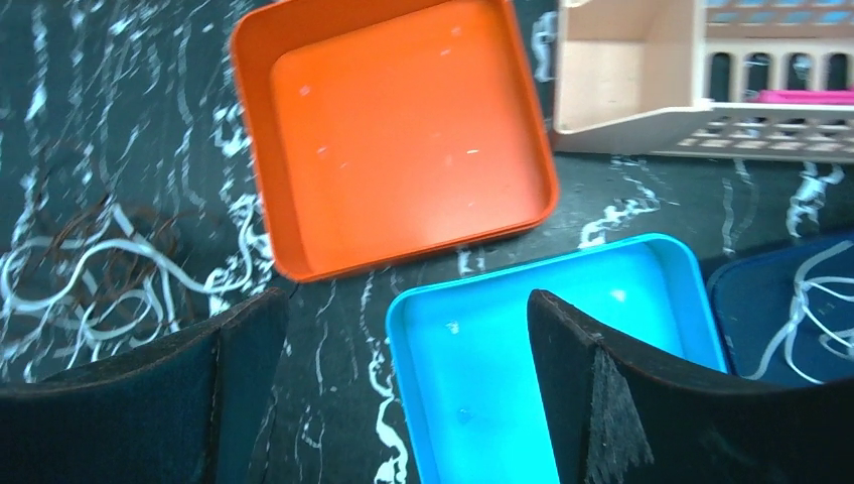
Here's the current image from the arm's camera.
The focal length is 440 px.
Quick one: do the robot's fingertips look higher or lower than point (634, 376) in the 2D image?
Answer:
higher
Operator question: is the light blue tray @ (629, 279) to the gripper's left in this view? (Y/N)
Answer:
N
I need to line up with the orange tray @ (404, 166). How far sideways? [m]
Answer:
0.007 m to the left
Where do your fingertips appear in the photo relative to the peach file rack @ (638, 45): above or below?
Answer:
below
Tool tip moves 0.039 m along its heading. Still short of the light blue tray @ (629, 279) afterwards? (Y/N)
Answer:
Y
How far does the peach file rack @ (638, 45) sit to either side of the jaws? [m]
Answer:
0.159 m to the right
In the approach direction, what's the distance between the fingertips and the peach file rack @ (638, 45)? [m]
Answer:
0.219 m
